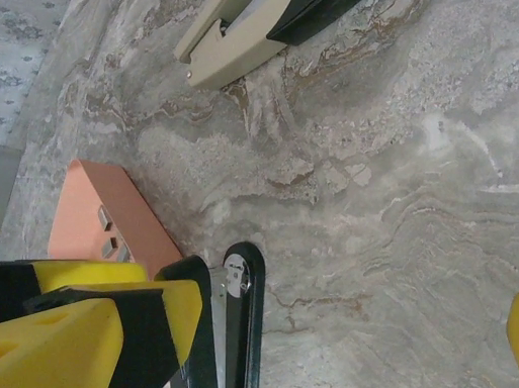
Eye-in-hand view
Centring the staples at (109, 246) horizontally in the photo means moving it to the right.
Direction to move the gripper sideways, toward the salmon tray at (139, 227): left.
